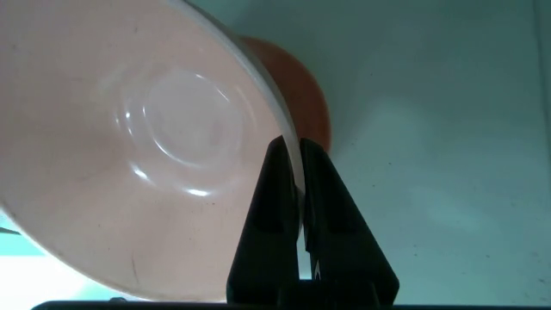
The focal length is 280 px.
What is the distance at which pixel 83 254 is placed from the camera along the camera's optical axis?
0.156 meters

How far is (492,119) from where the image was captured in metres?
0.193

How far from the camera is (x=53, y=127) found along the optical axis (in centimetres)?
15.3

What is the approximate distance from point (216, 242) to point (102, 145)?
89 millimetres

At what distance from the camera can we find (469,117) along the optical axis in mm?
198

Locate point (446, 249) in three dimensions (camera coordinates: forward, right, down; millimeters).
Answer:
(170, 104, 58)

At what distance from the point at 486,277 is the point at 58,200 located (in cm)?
24.7

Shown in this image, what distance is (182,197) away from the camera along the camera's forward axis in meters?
0.175

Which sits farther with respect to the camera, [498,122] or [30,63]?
[498,122]

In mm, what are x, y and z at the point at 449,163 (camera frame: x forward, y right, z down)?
(189, 118, 6)

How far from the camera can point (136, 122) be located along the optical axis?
0.167 meters

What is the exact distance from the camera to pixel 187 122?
0.161 meters

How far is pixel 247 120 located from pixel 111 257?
0.366 feet

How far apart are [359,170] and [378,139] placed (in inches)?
1.11

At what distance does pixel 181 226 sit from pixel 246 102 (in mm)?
86

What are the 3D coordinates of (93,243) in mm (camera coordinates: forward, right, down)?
(160, -104, 51)

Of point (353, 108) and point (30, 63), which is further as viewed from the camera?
point (353, 108)

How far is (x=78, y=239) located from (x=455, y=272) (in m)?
0.218

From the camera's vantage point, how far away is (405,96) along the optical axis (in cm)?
20.7

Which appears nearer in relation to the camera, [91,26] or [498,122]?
[91,26]

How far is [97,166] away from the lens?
16.8 cm
